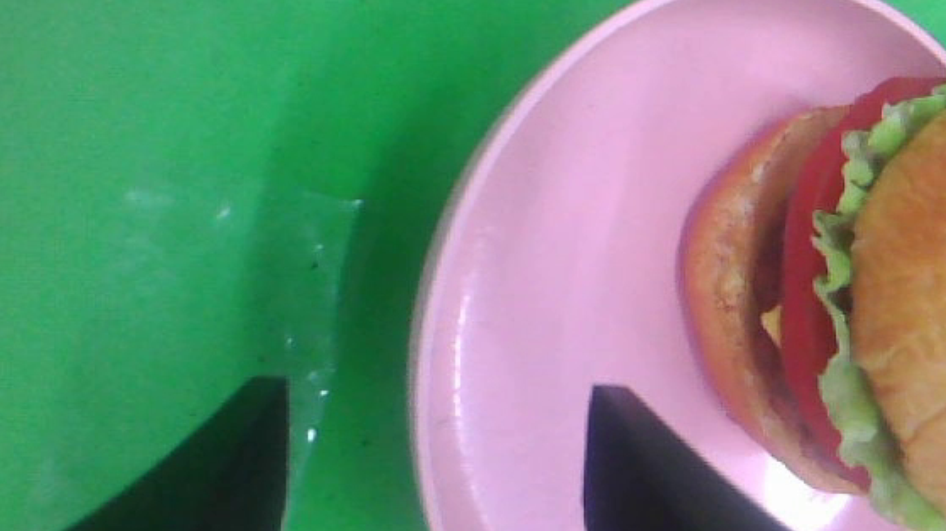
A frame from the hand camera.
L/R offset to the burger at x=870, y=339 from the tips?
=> right 97 mm
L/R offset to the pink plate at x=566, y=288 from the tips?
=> right 34 mm
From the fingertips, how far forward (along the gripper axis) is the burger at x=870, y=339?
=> approximately 68 mm
